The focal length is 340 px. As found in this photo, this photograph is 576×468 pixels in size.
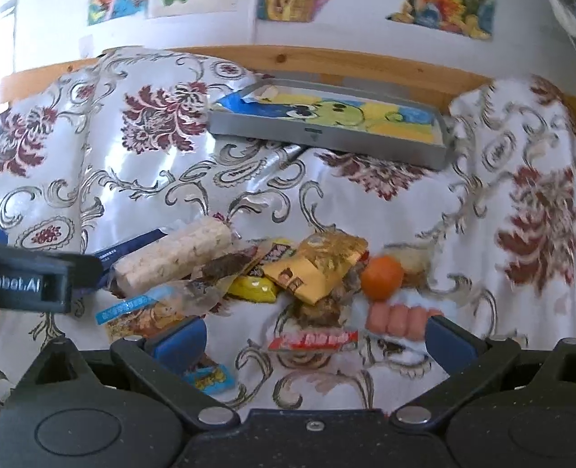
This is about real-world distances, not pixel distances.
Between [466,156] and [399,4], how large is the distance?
0.429 meters

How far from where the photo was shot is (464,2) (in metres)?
0.526

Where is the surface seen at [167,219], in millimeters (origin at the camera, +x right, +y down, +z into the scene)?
(-140, -17, 377)

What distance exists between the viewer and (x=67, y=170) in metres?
0.396

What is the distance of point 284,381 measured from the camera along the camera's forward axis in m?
0.207

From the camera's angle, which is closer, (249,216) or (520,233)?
(520,233)

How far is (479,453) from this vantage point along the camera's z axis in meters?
0.040

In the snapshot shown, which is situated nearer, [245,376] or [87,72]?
[245,376]

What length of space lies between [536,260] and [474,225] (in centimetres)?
10.3

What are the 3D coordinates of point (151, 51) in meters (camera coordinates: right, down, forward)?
(-0.276, -0.357, 0.558)

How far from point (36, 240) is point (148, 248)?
0.152 m

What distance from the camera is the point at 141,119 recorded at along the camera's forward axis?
46.8 centimetres

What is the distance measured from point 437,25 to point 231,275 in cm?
67.4

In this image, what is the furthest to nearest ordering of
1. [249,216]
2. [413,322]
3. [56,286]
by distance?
[249,216] > [413,322] > [56,286]

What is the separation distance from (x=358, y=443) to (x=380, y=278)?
0.217 meters

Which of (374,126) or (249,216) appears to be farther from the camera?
(374,126)

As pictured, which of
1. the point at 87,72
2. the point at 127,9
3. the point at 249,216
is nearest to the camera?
the point at 249,216

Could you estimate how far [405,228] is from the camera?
349 mm

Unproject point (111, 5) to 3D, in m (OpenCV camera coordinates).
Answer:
(-0.517, -0.641, 0.697)

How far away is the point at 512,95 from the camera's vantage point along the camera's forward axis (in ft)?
1.374

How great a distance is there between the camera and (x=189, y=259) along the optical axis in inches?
11.64

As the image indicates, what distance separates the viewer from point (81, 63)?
23.35 inches

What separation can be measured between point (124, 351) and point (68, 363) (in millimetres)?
17
